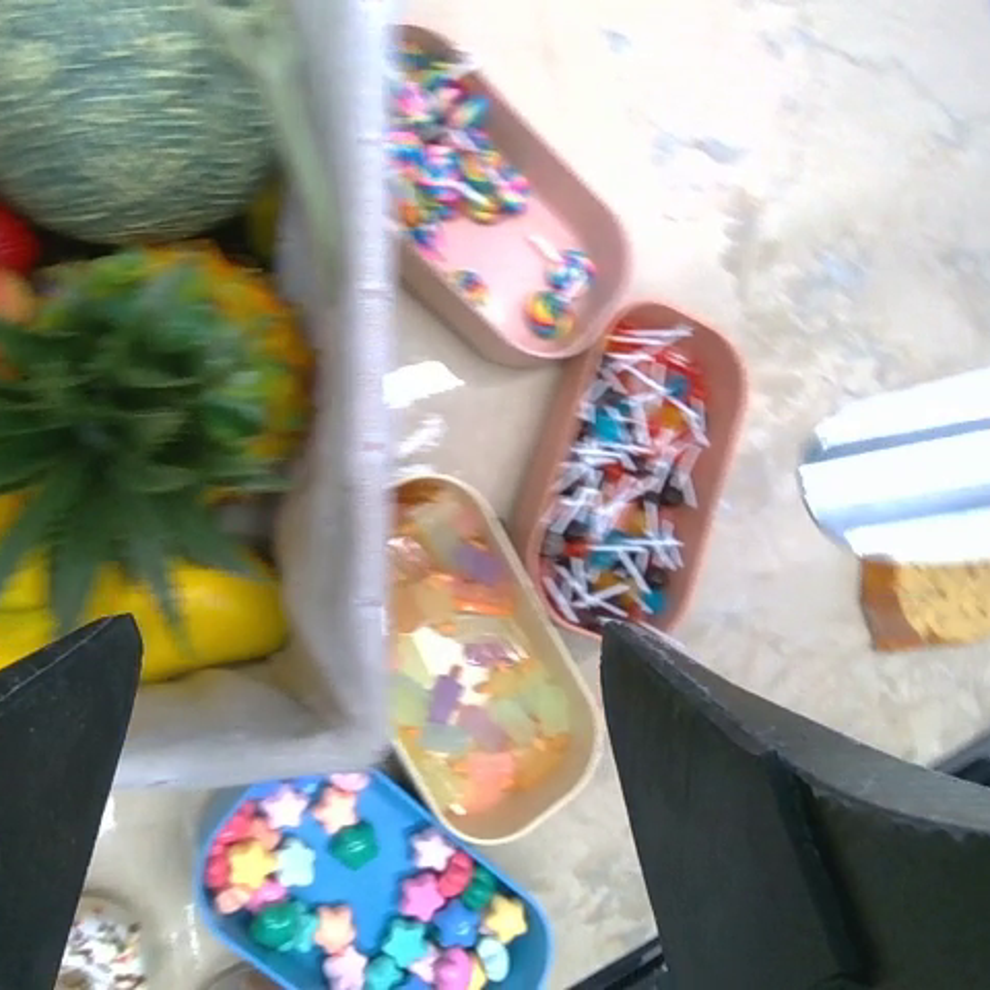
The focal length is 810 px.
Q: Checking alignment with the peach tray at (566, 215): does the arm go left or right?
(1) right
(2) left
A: (1) right
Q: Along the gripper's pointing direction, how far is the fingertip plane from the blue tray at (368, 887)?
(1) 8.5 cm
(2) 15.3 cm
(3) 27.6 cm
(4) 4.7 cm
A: (4) 4.7 cm
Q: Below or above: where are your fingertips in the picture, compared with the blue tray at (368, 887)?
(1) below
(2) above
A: (2) above
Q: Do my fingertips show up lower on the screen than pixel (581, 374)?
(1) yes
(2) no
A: (1) yes
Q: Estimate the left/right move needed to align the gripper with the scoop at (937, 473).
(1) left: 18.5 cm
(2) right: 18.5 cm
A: (2) right: 18.5 cm
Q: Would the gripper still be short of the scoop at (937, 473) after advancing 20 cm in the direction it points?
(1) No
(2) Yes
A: (1) No
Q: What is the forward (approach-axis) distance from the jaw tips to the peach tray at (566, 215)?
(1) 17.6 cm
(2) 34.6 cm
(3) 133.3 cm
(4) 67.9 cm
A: (2) 34.6 cm
